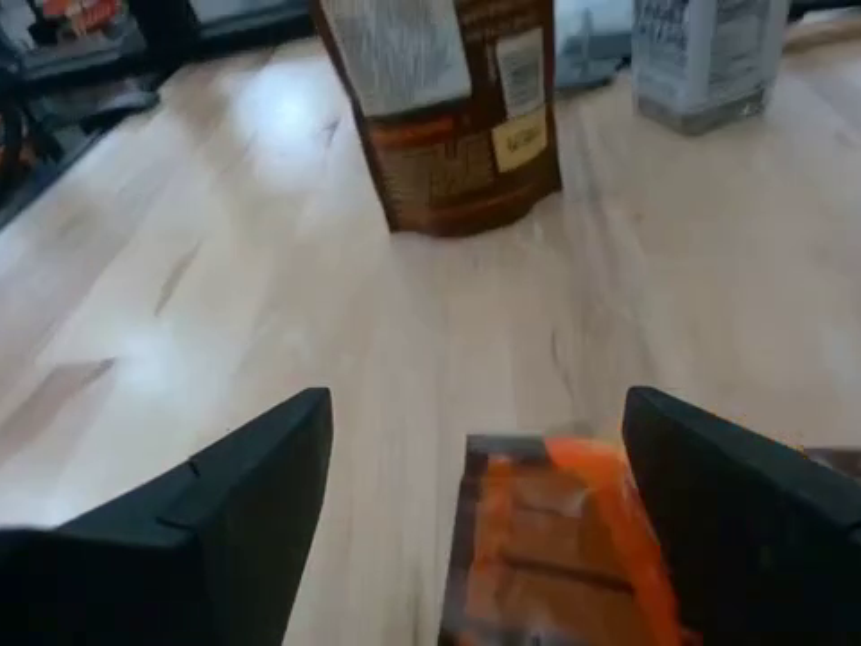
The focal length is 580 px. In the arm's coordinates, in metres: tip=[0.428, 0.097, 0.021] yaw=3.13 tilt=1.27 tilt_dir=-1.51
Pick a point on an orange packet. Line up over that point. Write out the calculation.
Orange packet: at (576, 537)
Where the gripper would land: (508, 515)
Gap right in the image ~ 0.012 m
Gap up in the image ~ -0.016 m
Image right, in the arm's axes = (cos(yaw), sin(yaw)) = (cos(3.13), sin(3.13)) = (-1.000, 0.012)
Image up, in the arm's axes = (-sin(yaw), cos(yaw)) = (-0.012, -1.000)
Move = gap right * image right + gap up * image up = 0.012 * (-1.000, 0.012) + (-0.016) * (-0.012, -1.000) = (-0.012, 0.016) m
Goal = tip + move = (0.428, 0.097) + (-0.012, 0.016) = (0.416, 0.113) m
Length of the move = sqrt((-0.012)**2 + 0.016**2) = 0.02000 m
Lined up before the move (within 0.02 m)? 0.02000 >= 0.02, so no
